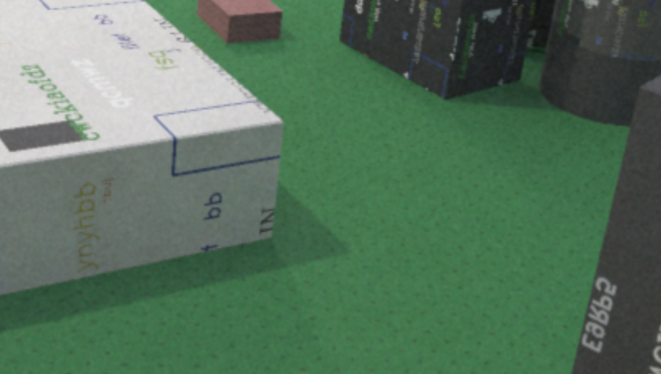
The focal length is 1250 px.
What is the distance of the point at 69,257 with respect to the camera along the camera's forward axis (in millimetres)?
495

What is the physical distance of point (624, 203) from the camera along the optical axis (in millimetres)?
314

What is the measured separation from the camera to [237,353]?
1.548ft

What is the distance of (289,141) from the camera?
63.2 centimetres

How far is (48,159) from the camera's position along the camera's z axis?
469 mm

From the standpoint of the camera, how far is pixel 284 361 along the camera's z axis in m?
0.471

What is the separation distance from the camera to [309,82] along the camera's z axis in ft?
2.292

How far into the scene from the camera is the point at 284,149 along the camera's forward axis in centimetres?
62.3

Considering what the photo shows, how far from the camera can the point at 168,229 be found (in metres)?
0.515
